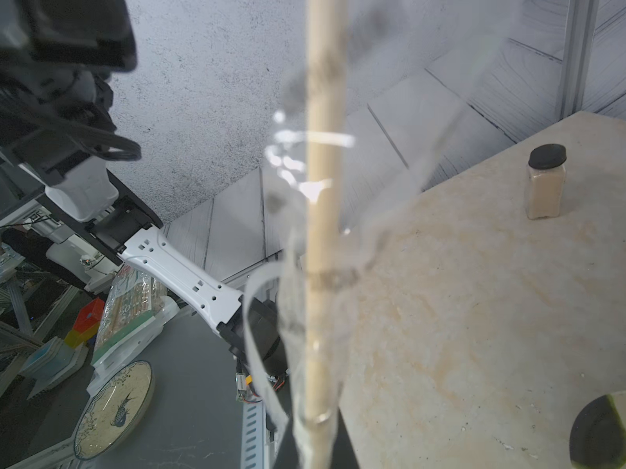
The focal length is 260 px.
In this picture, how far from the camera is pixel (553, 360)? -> 29.7 cm.
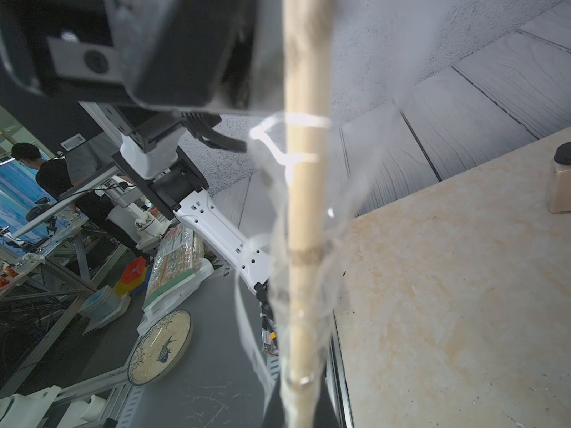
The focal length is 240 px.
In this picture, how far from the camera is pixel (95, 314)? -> 217.9 cm.
